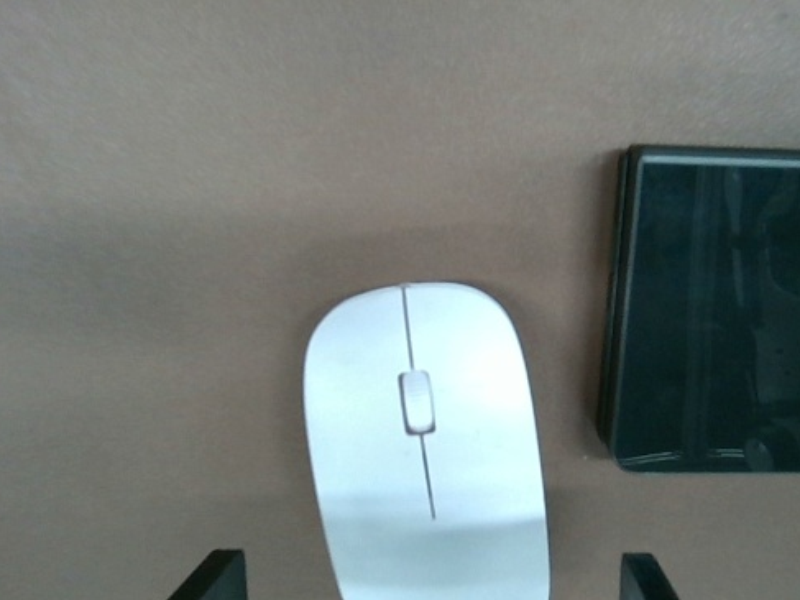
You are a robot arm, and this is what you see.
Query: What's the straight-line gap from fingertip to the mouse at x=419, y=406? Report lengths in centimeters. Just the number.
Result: 4.9
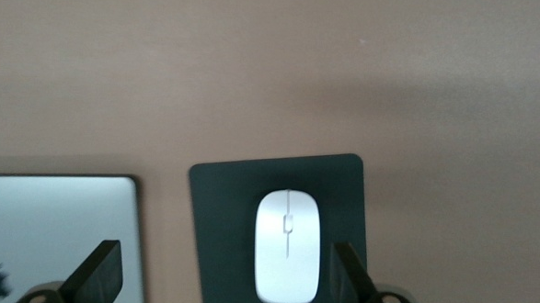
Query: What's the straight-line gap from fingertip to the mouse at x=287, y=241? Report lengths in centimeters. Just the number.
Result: 17.2
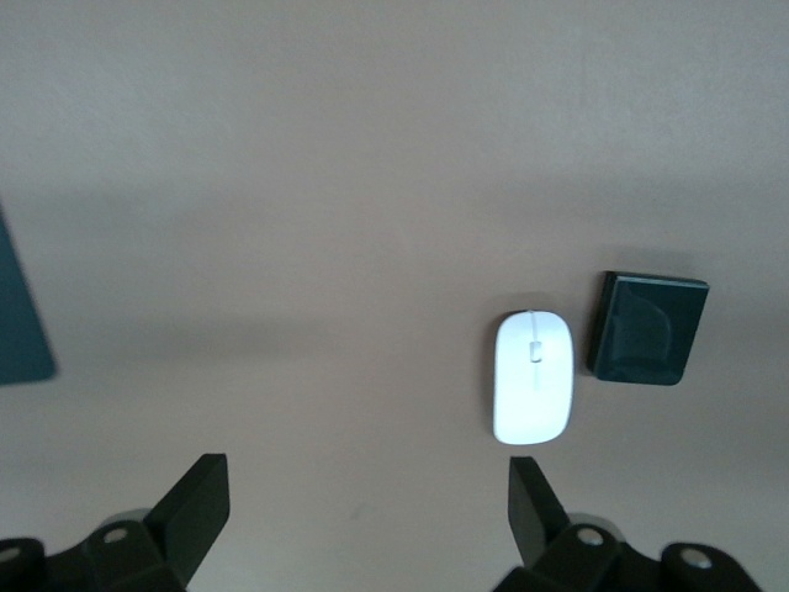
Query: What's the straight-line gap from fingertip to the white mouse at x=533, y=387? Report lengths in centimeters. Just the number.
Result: 22.1
